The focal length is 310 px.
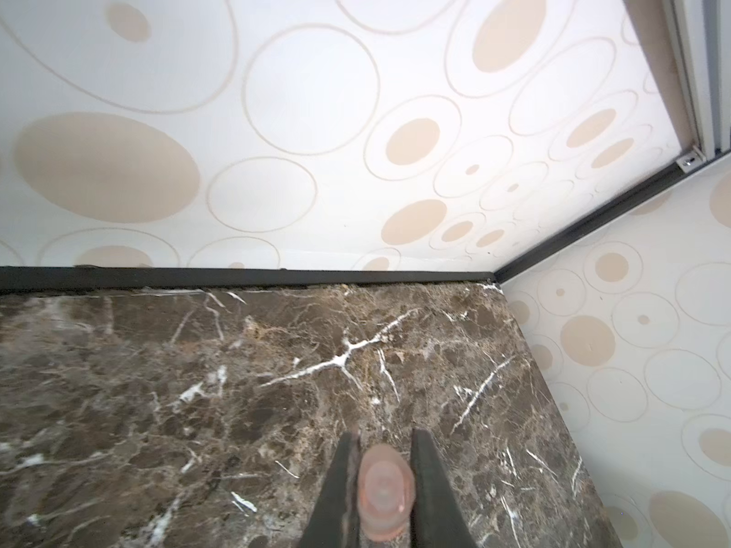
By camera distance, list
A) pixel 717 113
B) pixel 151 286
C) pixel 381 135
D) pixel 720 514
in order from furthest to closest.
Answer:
pixel 720 514 → pixel 717 113 → pixel 151 286 → pixel 381 135

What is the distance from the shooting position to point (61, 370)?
0.818 ft

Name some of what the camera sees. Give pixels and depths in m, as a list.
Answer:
- pale brownish pen cap [383, 488]: 0.070 m

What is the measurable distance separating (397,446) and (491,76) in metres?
0.387

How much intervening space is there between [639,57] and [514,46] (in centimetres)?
16.0

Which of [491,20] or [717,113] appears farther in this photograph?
[717,113]

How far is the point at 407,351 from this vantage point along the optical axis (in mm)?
459

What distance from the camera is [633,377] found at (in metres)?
0.588

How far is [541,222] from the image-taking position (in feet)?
1.954

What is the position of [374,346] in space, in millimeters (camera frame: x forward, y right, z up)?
(431, 15, -95)

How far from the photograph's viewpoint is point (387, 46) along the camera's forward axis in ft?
0.717

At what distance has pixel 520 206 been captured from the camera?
20.09 inches

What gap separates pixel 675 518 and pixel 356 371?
27.09 inches

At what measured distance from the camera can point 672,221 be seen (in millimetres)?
544

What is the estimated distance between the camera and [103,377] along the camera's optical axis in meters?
0.260

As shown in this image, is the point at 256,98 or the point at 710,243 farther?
the point at 710,243

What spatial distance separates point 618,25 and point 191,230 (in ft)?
1.412

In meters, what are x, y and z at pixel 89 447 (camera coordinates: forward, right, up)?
(0.238, -0.202, -0.119)
